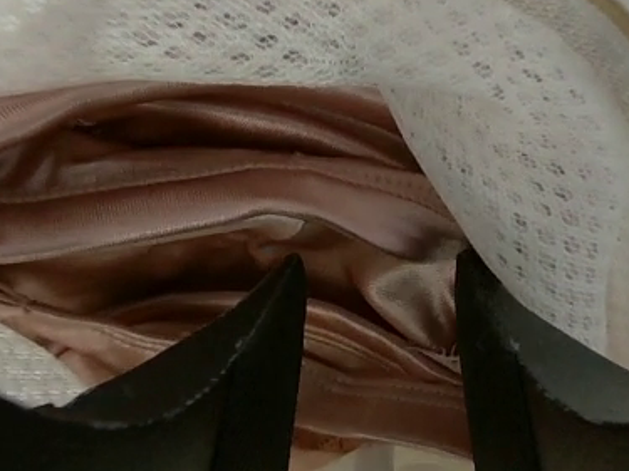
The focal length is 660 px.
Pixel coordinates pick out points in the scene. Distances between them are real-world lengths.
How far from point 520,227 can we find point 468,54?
3.6cm

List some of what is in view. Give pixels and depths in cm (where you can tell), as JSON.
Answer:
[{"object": "pink satin bra", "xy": [173, 198], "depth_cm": 14.8}, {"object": "mesh", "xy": [524, 163]}]

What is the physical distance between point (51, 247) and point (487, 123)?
0.100 m

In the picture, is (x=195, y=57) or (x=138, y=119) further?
(x=138, y=119)

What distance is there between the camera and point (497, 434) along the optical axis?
0.092 m

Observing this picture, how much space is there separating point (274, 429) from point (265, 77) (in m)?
0.063

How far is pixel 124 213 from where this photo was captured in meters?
0.150

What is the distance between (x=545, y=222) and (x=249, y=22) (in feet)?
0.223

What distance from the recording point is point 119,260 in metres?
0.162

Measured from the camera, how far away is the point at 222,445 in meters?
0.074

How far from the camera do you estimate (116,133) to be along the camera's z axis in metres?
0.154

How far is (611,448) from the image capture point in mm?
48

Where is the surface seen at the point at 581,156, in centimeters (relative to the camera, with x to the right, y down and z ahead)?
(5.1, -1.5, 12.0)

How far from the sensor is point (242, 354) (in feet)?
0.308

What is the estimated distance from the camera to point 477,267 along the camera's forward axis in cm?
13.3

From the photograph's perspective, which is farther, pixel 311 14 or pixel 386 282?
pixel 386 282

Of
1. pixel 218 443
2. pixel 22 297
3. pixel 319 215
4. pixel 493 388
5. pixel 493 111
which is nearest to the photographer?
pixel 218 443

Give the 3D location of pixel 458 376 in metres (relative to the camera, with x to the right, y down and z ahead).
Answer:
(0.034, 0.033, 0.152)
